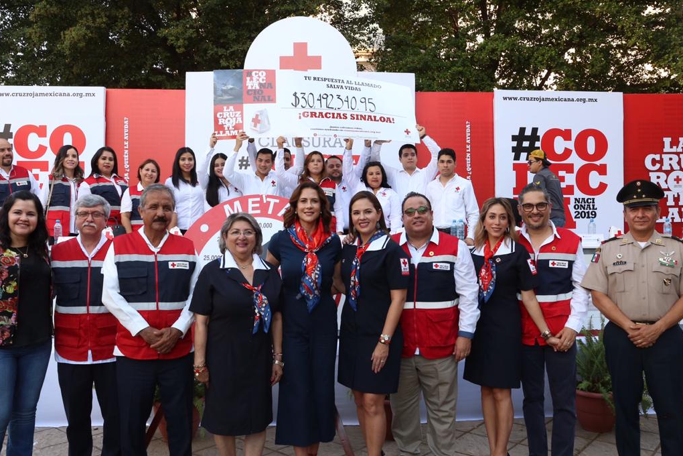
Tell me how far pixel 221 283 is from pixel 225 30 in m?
12.1

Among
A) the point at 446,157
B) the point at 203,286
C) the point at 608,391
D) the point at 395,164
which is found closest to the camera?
the point at 203,286

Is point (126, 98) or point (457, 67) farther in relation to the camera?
point (457, 67)

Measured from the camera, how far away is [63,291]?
306cm

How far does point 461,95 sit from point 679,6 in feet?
23.5

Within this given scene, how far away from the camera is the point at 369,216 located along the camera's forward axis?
3.19m

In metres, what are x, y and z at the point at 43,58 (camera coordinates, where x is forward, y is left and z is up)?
(14.58, 7.47, 4.24)

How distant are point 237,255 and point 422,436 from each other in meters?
2.06

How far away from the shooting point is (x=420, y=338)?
3249mm

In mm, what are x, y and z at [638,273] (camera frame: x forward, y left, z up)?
(3050, -1550, -237)

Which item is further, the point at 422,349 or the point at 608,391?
the point at 608,391

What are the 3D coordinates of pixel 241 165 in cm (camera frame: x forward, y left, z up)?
(806, 139, 86)

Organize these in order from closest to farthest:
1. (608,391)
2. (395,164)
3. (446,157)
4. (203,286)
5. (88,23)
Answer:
(203,286) < (608,391) < (446,157) < (395,164) < (88,23)

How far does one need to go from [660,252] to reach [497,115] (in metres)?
7.02

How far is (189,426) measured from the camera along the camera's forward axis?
3052mm

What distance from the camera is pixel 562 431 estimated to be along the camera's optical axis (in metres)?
3.28

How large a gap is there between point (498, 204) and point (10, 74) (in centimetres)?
1516

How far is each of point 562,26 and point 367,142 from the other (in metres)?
10.1

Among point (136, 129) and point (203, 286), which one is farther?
point (136, 129)

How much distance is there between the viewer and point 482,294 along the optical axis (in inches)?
131

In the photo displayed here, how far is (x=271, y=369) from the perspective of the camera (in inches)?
121

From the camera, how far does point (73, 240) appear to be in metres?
3.13

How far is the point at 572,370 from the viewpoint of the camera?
328cm
